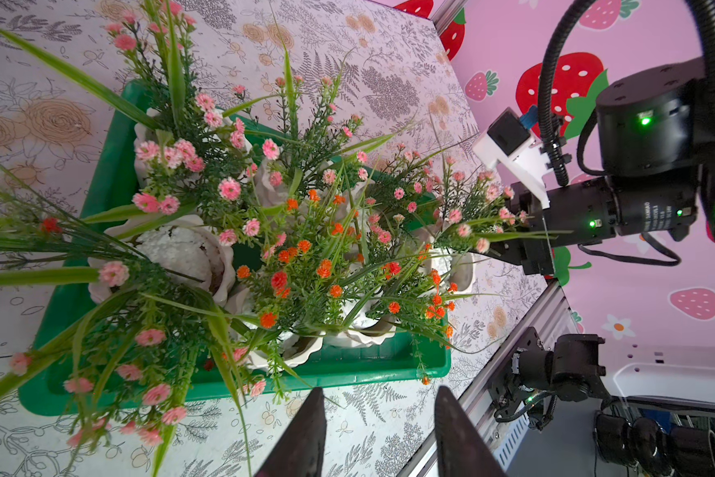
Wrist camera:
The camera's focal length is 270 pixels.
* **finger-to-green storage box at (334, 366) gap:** 9.5 inches
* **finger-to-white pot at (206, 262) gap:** 8.3 inches
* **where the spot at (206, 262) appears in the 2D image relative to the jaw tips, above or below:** above
